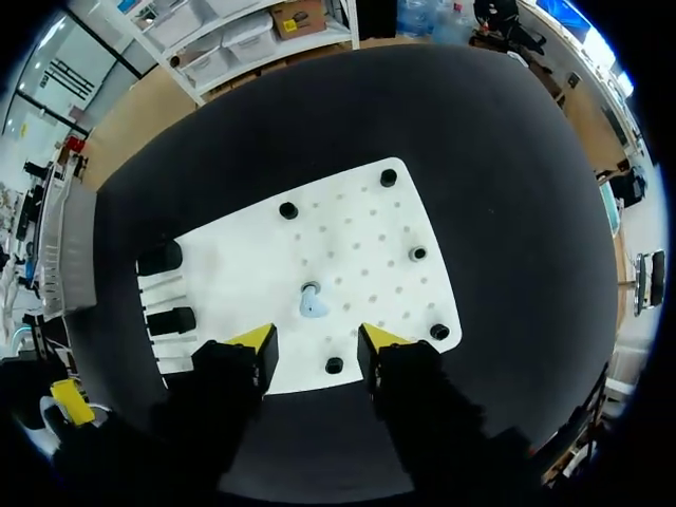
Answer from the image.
| more remote of the white board at (358,244) and the small pale blue earbud at (313,303) | The white board. |
| sensor-to-point (216,188) distance | 19.4 cm. |
| the small pale blue earbud at (313,303) distance from point (433,212) | 11.5 cm. |
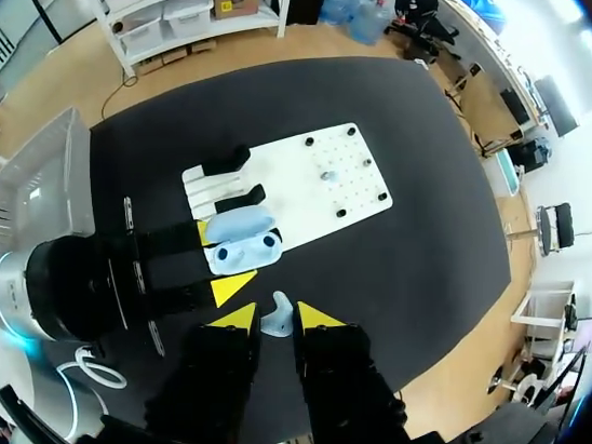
| more remote of point (379,151) and the earbud at (277,320) | Point (379,151). |
| sensor-to-point (253,239) distance | 15.5 cm. |
| the earbud at (277,320) distance from point (253,239) | 6.9 cm. |
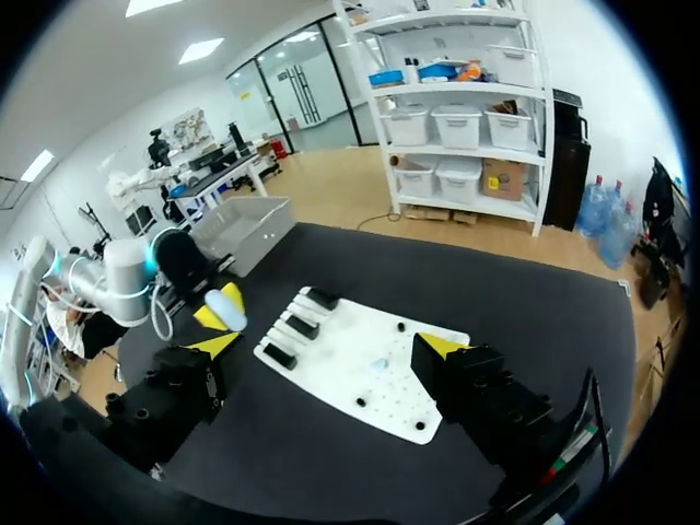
| more remote of point (366,139) and point (406,328) | Point (366,139). |
| sensor-to-board at (361,366) distance | 28.5 cm. |
| the board at (361,366) distance from point (305,256) | 28.7 cm. |
